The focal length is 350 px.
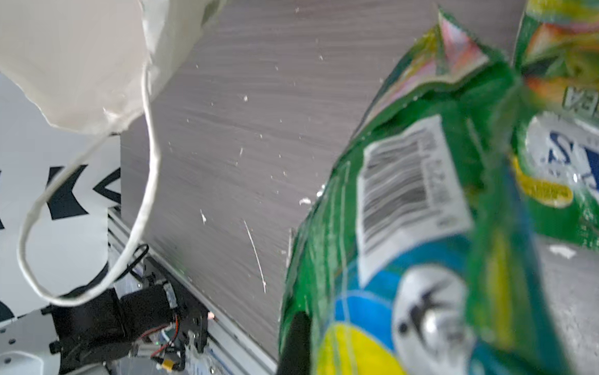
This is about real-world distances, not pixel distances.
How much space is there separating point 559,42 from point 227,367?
1.591ft

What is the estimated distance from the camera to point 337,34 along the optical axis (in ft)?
0.924

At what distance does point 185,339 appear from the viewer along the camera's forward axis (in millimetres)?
545

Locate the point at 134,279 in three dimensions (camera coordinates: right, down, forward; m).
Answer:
(-0.260, 0.135, 0.619)

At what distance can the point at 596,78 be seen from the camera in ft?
0.444

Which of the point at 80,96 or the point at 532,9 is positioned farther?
the point at 80,96

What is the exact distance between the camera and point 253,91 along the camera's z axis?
1.239 feet

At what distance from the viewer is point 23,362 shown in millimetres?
432

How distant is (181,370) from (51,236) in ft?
1.282

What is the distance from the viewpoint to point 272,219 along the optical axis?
381 mm

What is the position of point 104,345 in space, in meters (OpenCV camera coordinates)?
(-0.237, 0.180, 0.487)

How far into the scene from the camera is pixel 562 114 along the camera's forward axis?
5.84 inches

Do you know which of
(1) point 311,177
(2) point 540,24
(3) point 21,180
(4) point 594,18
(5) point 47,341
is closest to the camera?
(4) point 594,18

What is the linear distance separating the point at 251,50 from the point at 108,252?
623mm

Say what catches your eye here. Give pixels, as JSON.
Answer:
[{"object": "blurred packet", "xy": [404, 267]}]

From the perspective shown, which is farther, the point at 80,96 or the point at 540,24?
the point at 80,96

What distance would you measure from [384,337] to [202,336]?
49.9 cm

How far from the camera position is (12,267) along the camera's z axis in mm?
716
